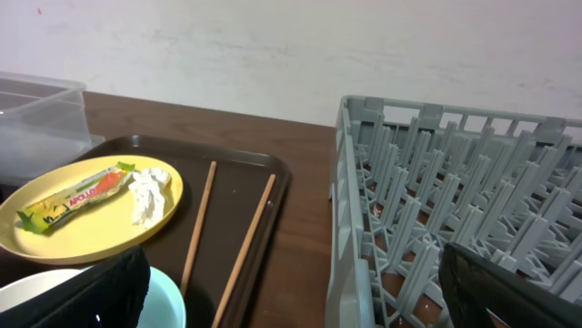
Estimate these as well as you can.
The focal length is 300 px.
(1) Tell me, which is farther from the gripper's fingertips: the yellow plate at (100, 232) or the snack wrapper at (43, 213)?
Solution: snack wrapper
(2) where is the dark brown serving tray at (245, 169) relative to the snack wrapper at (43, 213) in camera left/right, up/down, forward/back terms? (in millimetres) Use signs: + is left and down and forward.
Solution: -201, -45, 129
